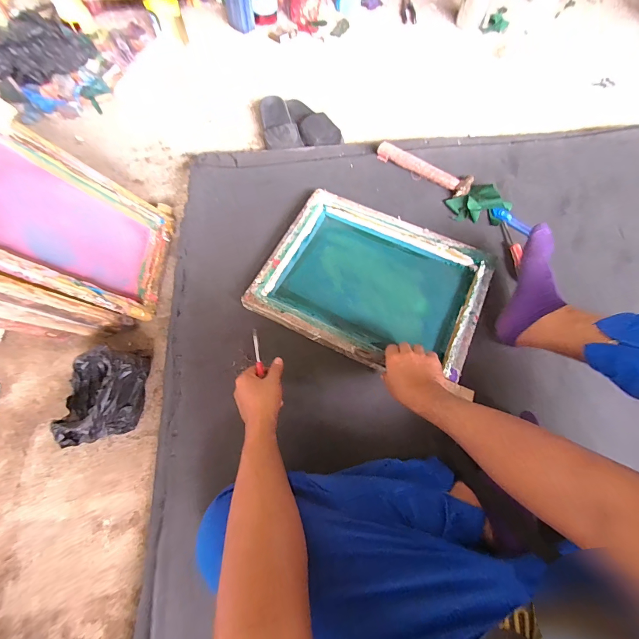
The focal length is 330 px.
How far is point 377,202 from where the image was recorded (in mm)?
855

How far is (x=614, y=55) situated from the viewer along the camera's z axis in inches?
43.36

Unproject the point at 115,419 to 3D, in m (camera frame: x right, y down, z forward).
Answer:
(-0.389, 0.190, 0.631)

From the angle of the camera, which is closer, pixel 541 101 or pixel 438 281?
pixel 438 281

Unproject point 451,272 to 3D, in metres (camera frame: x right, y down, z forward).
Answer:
(0.307, -0.110, 0.765)

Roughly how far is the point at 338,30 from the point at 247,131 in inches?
22.77

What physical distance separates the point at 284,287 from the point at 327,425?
0.310m

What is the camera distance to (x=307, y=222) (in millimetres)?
791

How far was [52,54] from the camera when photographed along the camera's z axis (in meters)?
0.974

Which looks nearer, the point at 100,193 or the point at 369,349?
the point at 369,349

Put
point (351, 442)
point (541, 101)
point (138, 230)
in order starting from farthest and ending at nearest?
point (541, 101)
point (138, 230)
point (351, 442)

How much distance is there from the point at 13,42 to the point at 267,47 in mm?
749

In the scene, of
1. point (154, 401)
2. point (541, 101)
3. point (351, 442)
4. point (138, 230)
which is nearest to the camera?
point (351, 442)

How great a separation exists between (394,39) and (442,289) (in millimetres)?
1075

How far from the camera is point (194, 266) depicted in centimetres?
73.7

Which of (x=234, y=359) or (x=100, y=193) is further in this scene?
(x=100, y=193)

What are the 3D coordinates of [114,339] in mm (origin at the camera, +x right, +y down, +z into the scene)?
(-470, 46, 757)

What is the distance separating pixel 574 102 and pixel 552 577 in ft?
4.647

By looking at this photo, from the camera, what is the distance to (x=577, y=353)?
0.549m

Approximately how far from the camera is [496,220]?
0.816 metres

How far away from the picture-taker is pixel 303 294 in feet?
2.414

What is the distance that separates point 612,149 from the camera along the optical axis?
36.21 inches

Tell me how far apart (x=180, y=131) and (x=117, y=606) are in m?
1.156
